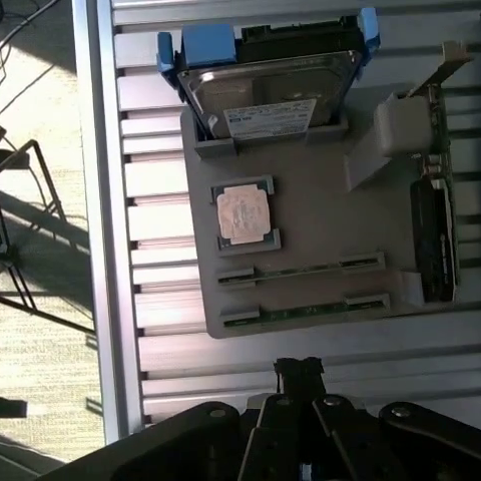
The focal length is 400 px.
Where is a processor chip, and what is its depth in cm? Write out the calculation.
Location: (239, 212)
Opposite edges: (239, 185), (247, 243)
Size in pixels = √((247 - 239)² + (243 - 185)²) = 59 px
Real size ≈ 5.0 cm
Depth = focal length × real size / size in pixels = 400 × 5.0 / 59 = 33.9 cm
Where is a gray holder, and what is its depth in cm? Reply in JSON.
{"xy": [328, 214], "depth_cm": 35.2}
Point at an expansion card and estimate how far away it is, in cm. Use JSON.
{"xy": [433, 230], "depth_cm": 28.9}
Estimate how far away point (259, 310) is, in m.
0.338
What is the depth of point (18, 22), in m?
1.182
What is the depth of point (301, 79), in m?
0.227
